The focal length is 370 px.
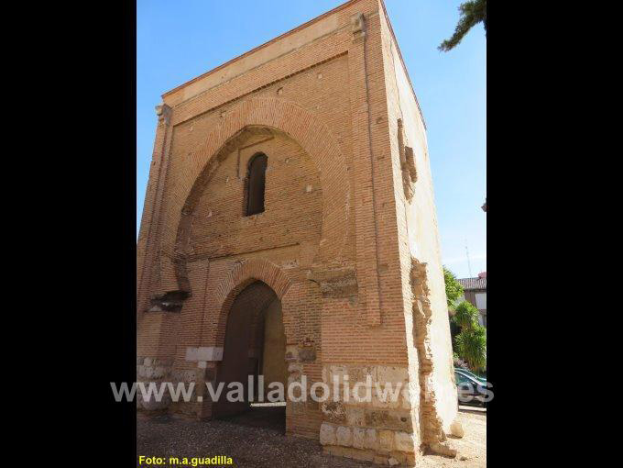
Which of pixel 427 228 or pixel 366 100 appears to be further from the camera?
pixel 427 228

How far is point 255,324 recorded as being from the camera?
29.9 ft

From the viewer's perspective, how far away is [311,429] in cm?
637

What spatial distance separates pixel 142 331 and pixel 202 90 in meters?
6.69

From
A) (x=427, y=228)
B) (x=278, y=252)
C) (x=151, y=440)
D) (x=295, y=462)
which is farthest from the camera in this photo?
(x=427, y=228)

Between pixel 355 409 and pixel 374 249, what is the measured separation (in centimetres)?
253

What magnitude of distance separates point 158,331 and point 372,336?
5307 mm

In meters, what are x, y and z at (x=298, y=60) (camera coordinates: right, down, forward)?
(-0.31, -4.05, 8.72)

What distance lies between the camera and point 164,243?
381 inches

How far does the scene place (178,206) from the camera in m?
9.89

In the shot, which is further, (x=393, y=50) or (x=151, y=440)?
(x=393, y=50)

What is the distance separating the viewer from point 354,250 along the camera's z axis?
6562 millimetres

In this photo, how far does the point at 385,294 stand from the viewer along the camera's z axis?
600cm

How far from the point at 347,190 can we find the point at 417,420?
3980mm

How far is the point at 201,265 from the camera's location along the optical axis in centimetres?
913

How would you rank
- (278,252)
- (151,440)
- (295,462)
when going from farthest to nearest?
(278,252) > (151,440) > (295,462)

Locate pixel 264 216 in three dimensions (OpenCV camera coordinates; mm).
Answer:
(-1066, -404, 8438)

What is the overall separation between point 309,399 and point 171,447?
2.37 m

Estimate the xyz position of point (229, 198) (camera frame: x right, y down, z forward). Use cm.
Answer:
(-207, -89, 941)

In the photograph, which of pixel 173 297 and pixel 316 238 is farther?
pixel 173 297

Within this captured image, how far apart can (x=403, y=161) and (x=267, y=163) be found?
3.28 meters

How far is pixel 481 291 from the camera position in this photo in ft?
105

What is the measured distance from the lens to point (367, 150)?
6914mm
